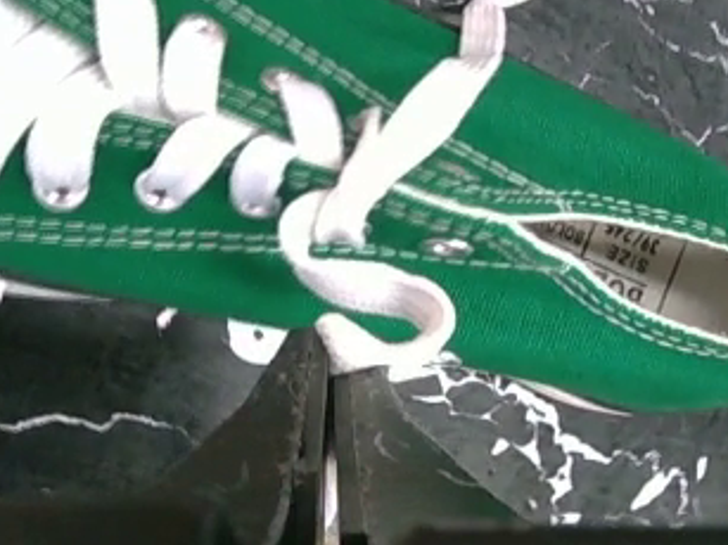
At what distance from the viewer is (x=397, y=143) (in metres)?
0.147

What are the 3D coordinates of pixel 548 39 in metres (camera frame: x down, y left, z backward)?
(-0.060, -0.047, -0.236)

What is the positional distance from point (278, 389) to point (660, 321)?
0.097 m

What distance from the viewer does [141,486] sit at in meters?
0.084

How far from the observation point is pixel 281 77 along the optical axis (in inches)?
6.38

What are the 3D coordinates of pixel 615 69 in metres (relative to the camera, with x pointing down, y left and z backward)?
(-0.053, -0.066, -0.242)

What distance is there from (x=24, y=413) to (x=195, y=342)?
4.0 centimetres

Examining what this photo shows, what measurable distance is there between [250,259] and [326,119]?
0.112 feet

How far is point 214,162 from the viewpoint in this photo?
0.153 meters

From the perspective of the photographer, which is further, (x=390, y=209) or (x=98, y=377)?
(x=98, y=377)

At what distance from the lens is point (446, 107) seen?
15.3 centimetres

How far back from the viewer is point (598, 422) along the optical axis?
248 millimetres

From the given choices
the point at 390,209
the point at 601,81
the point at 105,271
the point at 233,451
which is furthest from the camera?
the point at 601,81

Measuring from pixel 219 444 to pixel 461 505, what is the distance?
2.8 centimetres

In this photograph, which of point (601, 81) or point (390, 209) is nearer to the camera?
point (390, 209)

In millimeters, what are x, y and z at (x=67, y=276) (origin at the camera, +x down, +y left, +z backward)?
(1, 55, -171)

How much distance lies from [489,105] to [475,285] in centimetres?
3.8

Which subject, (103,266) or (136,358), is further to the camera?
(136,358)

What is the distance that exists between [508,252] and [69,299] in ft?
0.327

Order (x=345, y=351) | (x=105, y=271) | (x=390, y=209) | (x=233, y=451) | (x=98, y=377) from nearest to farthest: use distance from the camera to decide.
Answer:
1. (x=233, y=451)
2. (x=345, y=351)
3. (x=390, y=209)
4. (x=105, y=271)
5. (x=98, y=377)

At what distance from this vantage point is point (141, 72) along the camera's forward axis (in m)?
0.155

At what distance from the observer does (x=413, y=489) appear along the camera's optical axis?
0.284 ft

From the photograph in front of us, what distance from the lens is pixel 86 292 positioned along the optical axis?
175 mm
